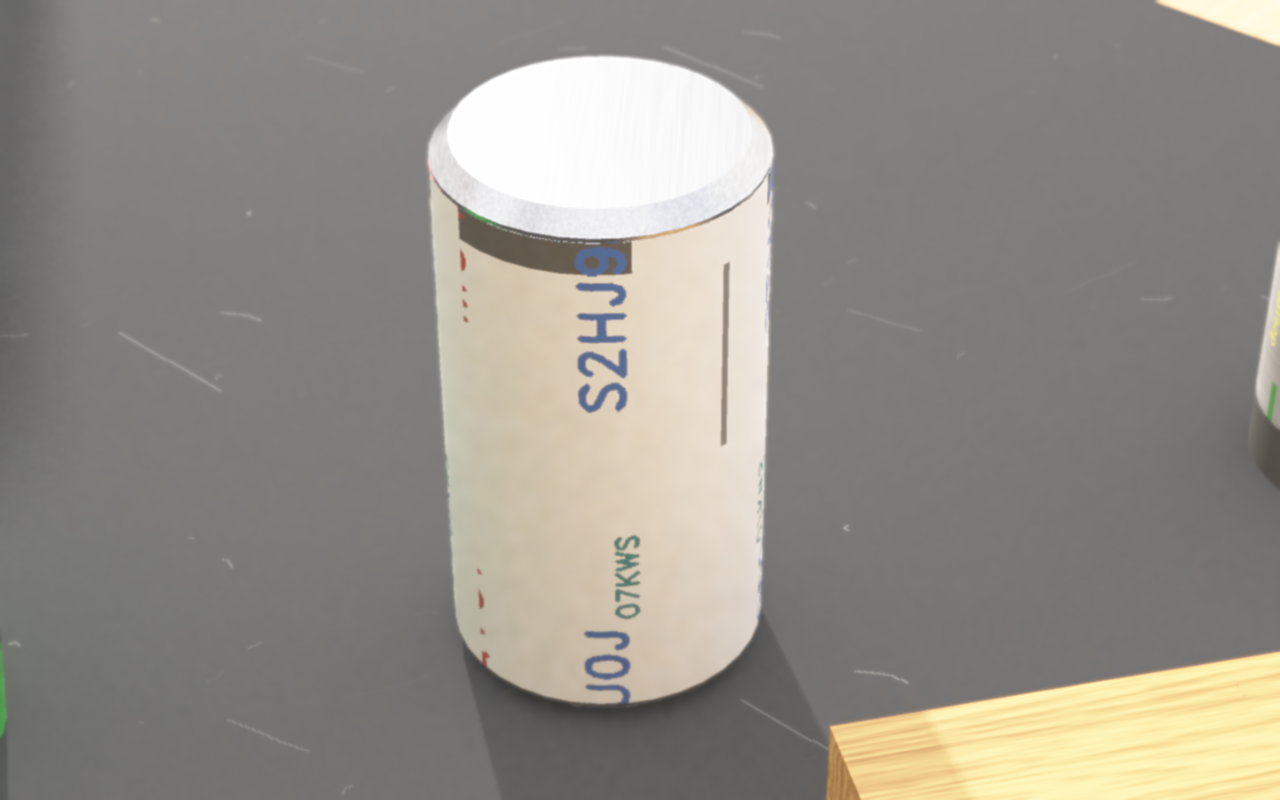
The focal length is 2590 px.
Q: The can at (604,375): more than 8.4 in from the lens or not?
A: Yes
Q: The spot at (665,448): more than 40 in from the lens or not?
A: No
Q: The spot at (172,212): more than 40 in from the lens or not?
A: No
